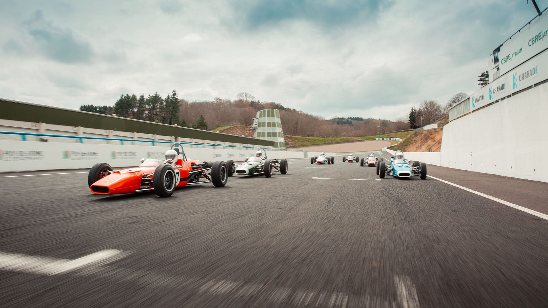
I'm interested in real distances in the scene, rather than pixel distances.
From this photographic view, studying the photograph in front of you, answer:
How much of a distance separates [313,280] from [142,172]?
535 cm

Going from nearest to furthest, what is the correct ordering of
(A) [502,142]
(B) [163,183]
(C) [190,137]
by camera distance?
(B) [163,183] → (A) [502,142] → (C) [190,137]

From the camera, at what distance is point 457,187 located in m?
8.29

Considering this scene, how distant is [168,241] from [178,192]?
14.3ft

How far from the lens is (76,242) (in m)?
2.82

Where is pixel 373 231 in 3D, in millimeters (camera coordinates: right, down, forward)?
(1149, 892, 3400)

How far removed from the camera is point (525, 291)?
6.15ft

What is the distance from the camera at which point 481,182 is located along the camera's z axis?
31.5ft

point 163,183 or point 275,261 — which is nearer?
point 275,261

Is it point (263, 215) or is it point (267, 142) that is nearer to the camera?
point (263, 215)

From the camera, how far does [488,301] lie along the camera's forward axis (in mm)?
1741

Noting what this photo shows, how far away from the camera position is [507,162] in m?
12.3

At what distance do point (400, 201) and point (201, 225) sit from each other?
13.1 ft

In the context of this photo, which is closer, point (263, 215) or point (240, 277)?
point (240, 277)

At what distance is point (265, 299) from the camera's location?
68.4 inches

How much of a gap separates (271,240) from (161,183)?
3695 millimetres

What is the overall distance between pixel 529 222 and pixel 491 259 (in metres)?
2.09

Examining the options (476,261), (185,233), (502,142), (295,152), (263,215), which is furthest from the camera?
(295,152)

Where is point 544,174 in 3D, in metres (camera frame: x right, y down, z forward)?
(8.89, 0.68, 9.67)

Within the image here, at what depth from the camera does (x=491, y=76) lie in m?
21.5

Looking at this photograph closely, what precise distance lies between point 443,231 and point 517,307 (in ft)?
6.00

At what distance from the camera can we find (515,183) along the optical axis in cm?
933

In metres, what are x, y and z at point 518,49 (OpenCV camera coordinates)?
(12.38, -5.29, 14.90)
